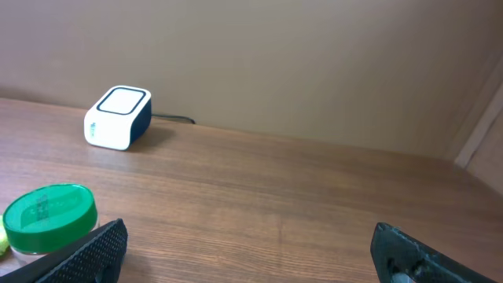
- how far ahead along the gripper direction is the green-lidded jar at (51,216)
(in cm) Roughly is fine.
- Approximately 9 cm.
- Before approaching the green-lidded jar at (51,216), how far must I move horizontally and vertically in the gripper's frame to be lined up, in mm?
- It's 167 mm left and 75 mm down.
